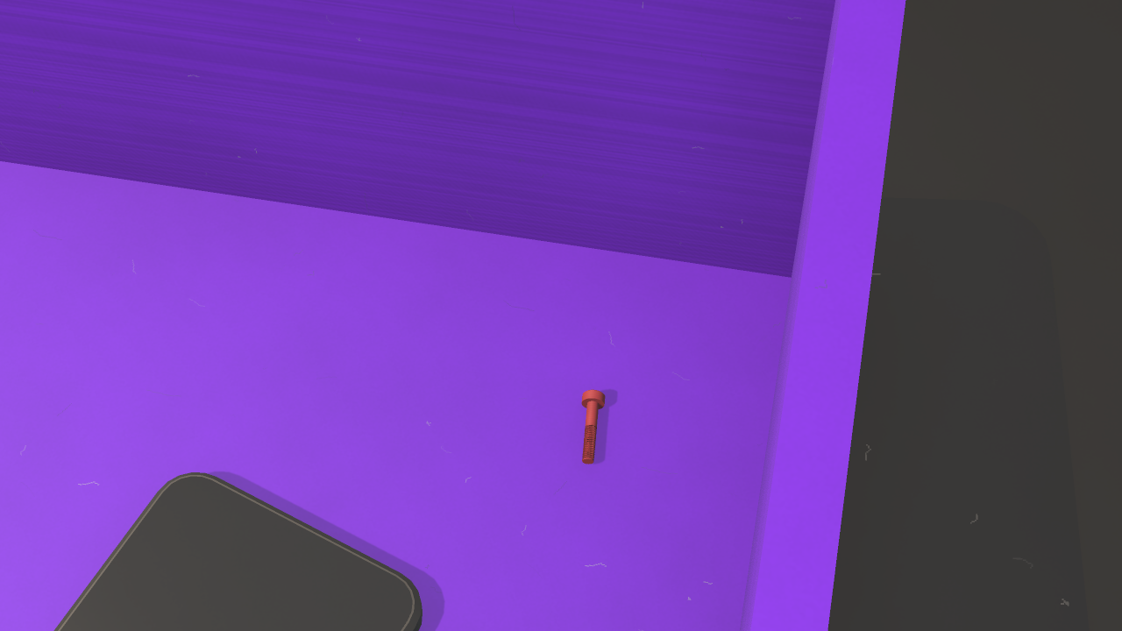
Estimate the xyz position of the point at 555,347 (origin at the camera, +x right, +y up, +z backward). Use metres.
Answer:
(-0.001, -0.008, -0.566)

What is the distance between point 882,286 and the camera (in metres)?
0.579

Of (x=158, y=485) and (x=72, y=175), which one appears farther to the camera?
(x=72, y=175)

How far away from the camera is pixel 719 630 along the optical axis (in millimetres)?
524

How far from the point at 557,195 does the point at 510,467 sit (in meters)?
0.071

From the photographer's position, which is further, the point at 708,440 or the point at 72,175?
the point at 72,175

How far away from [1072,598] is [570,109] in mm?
167

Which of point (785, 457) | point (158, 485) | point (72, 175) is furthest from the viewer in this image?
point (72, 175)

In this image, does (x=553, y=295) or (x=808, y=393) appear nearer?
(x=808, y=393)

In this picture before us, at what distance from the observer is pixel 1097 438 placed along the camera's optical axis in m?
0.556

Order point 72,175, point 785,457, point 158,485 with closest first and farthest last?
point 785,457, point 158,485, point 72,175

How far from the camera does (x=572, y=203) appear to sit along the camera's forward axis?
567 millimetres

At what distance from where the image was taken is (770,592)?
0.955ft

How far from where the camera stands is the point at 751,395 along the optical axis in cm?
55.8

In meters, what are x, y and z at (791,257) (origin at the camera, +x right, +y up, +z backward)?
(0.059, 0.015, -0.569)

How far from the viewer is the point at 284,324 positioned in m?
0.569

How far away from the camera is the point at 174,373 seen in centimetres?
56.2

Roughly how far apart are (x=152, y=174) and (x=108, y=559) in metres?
0.114

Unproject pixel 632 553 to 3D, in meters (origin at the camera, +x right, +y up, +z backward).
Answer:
(0.017, -0.057, -0.535)

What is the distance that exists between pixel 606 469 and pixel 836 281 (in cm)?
23.6

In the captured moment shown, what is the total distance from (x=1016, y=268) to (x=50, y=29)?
25.3cm

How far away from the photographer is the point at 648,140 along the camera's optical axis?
0.539 meters

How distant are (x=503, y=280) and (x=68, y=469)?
11.9 centimetres
